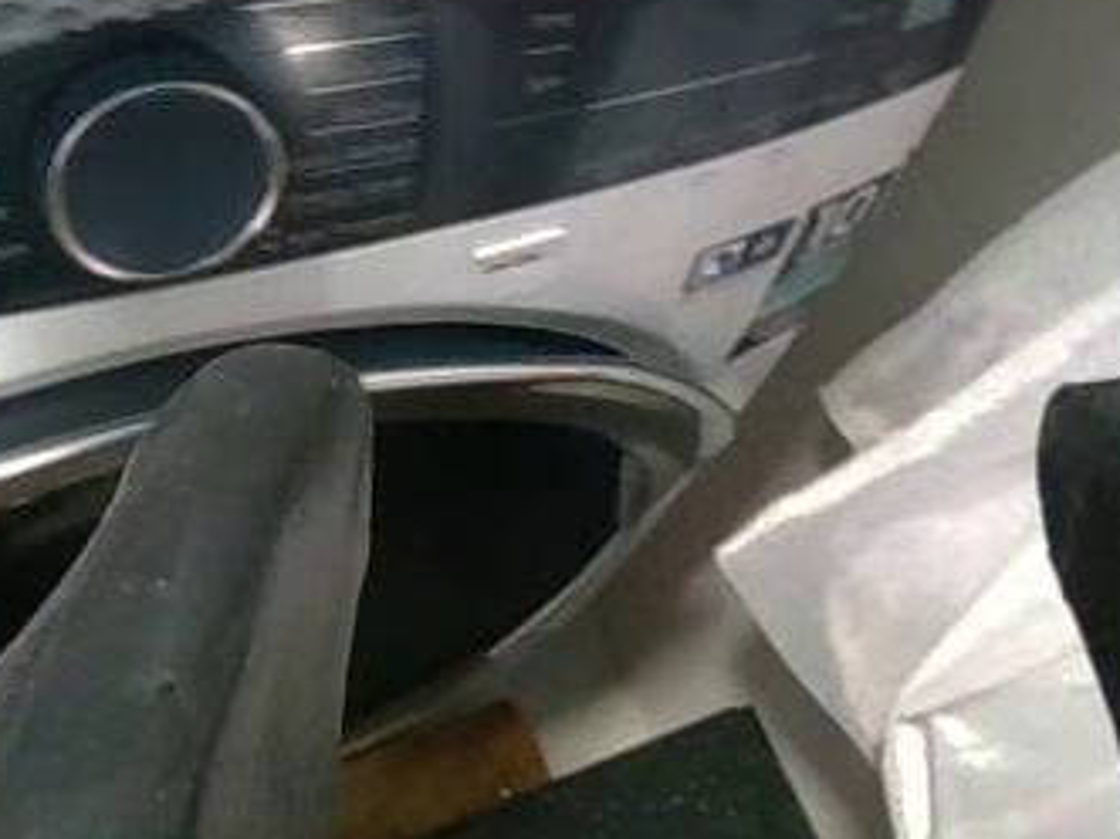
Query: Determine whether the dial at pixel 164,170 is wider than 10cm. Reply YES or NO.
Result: NO
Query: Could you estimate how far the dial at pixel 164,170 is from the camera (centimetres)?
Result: Around 27.9cm.
